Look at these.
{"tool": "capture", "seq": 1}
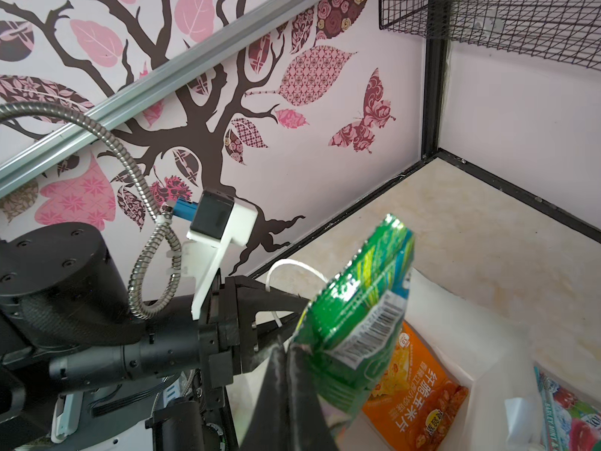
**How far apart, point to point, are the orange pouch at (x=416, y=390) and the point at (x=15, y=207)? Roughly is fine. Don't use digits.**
sixty-seven centimetres

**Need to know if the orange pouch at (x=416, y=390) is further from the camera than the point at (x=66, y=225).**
yes

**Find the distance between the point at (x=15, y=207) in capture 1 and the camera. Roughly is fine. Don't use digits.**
thirty-eight centimetres

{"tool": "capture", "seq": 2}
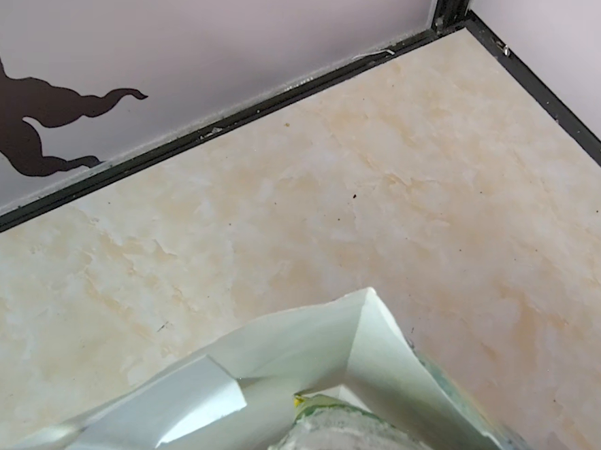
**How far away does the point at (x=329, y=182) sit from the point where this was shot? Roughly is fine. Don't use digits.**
forty-six centimetres

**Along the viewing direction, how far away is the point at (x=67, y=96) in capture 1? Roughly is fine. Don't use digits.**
thirty-three centimetres

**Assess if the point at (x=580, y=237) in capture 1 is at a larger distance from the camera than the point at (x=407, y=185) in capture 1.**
no

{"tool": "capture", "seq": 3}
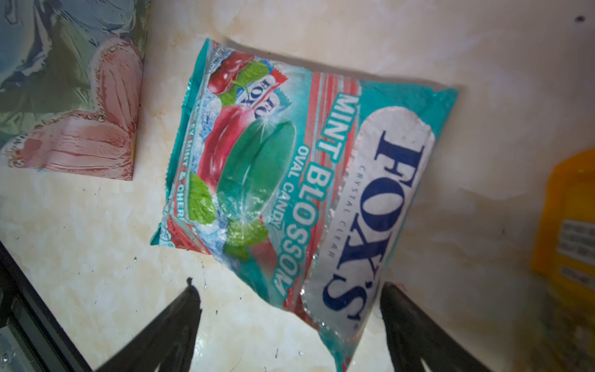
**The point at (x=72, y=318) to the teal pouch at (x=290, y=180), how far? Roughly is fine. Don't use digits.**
twenty-eight centimetres

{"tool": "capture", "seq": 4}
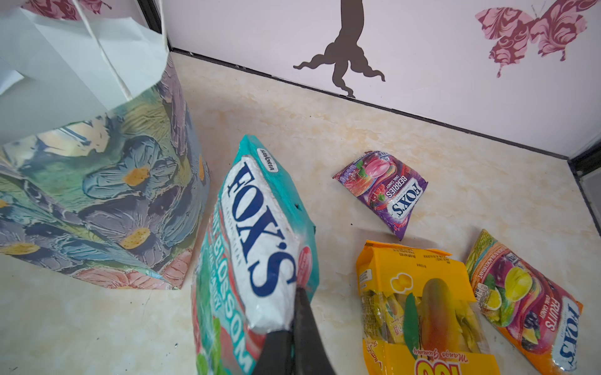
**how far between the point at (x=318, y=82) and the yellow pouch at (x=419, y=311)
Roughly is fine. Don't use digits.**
fifty-six centimetres

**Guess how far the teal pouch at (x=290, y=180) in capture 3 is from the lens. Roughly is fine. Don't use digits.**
ten centimetres

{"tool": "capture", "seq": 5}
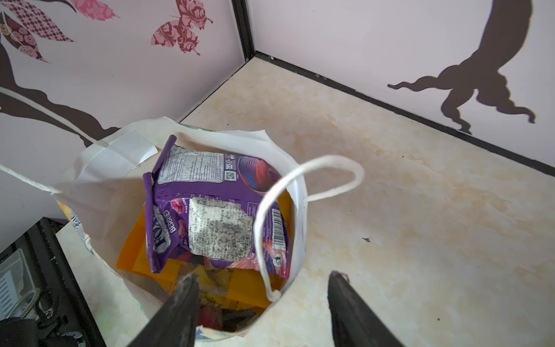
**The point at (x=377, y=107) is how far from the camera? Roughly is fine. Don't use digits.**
fifty-three centimetres

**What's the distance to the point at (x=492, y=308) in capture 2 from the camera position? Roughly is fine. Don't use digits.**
thirty-nine centimetres

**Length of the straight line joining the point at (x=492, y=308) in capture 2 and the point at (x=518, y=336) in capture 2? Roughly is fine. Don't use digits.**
three centimetres

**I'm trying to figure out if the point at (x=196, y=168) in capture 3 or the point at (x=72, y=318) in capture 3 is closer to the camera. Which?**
the point at (x=196, y=168) in capture 3

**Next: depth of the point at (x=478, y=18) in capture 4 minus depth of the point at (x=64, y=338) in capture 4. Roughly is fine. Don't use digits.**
thirteen centimetres

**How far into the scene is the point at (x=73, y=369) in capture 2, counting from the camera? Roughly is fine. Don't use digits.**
thirty-eight centimetres

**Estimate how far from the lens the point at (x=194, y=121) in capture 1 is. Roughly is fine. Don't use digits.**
forty-three centimetres

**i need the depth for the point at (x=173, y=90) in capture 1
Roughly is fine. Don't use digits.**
thirty-six centimetres

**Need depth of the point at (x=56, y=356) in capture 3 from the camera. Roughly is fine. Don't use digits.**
twenty-one centimetres

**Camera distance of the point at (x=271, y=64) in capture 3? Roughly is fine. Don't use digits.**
twelve centimetres

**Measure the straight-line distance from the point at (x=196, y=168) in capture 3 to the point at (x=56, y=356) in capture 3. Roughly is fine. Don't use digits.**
twenty-seven centimetres

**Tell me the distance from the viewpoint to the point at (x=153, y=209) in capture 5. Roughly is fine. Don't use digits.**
eighteen centimetres

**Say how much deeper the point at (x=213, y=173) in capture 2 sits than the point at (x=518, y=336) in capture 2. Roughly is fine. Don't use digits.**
nine centimetres

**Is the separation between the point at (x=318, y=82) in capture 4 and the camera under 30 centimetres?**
no

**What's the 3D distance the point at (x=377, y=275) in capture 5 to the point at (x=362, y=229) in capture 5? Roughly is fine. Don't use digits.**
seven centimetres

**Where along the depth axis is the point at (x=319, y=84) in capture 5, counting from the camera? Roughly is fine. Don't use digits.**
fifty-nine centimetres

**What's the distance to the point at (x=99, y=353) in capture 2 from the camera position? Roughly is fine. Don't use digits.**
thirty-eight centimetres

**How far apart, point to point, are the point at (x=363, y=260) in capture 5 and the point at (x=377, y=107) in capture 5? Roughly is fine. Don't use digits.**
thirty-four centimetres

